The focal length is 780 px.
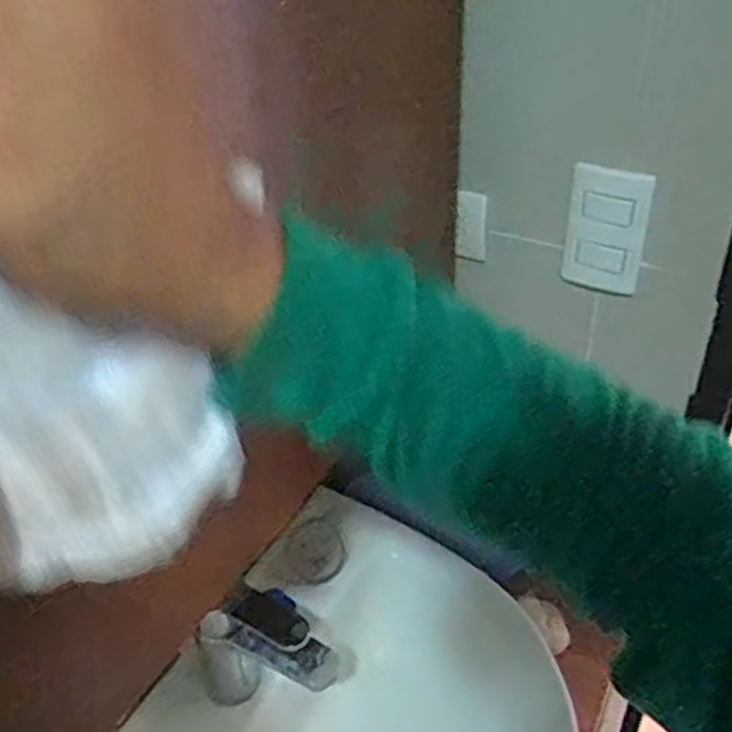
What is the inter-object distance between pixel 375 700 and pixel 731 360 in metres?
0.516

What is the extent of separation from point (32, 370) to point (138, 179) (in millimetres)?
83

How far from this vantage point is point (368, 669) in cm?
87.4

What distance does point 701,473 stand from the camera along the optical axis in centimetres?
31.4

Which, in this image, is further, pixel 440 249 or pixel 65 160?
pixel 440 249

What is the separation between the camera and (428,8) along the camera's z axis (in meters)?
0.656

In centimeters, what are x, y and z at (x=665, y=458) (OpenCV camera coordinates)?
(12.4, 3.8, 31.9)

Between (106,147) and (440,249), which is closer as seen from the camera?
(106,147)

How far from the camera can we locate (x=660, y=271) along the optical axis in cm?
67.1

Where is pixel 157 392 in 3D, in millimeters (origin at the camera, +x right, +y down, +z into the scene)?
(-73, 9, 282)

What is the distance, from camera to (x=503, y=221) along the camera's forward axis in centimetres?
73.3

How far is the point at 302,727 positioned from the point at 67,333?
68.5 cm

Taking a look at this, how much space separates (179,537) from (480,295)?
560mm

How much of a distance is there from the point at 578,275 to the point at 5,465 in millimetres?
574

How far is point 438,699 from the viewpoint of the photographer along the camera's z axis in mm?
866

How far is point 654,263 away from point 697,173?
0.084 meters

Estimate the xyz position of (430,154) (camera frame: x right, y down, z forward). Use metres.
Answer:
(0.061, -0.201, 0.732)

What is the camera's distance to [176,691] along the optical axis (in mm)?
790

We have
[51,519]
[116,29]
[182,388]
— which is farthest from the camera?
[182,388]

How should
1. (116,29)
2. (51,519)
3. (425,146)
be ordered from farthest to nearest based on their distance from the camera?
(425,146) > (51,519) > (116,29)

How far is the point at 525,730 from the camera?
84.2 cm

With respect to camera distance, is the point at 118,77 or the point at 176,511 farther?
the point at 176,511

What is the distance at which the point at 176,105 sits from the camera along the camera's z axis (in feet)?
0.696
